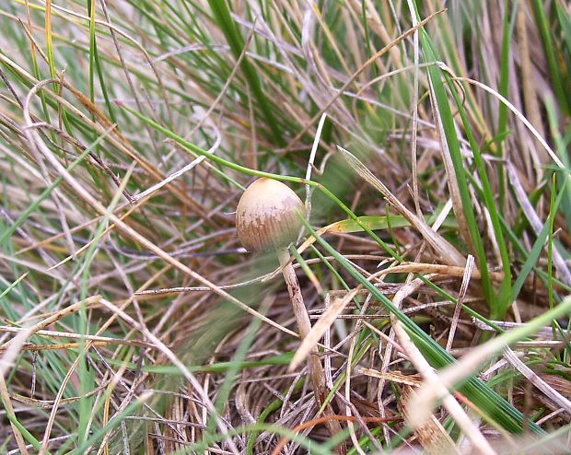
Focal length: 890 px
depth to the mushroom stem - 18.5 cm.
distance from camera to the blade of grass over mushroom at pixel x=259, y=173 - 17.9 cm.
